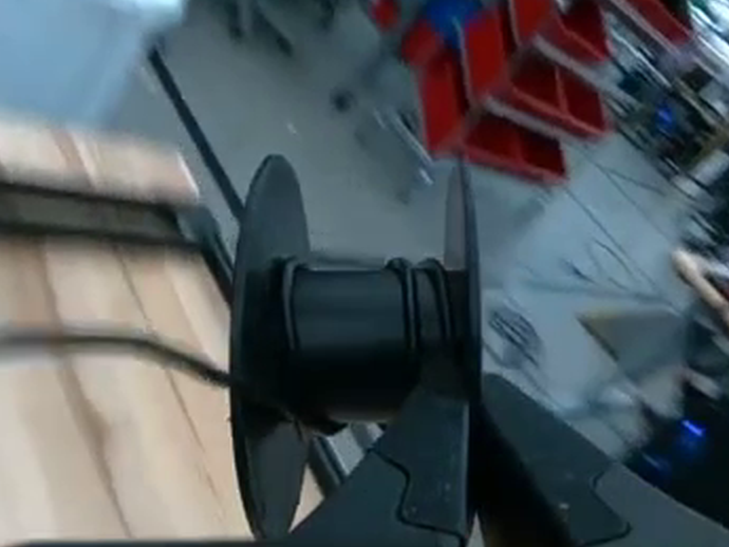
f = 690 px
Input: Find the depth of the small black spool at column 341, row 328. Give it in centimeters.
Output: Around 13.1 cm.
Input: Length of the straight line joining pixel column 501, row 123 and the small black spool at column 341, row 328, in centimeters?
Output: 338.0 cm
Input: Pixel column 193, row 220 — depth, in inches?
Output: Its depth is about 29.9 in.
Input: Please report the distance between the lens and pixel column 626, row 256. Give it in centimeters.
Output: 471.3 cm or so.
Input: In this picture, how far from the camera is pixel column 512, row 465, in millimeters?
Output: Pixel column 512, row 465 sits about 75 mm away.
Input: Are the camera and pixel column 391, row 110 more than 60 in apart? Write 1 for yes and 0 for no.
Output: 1
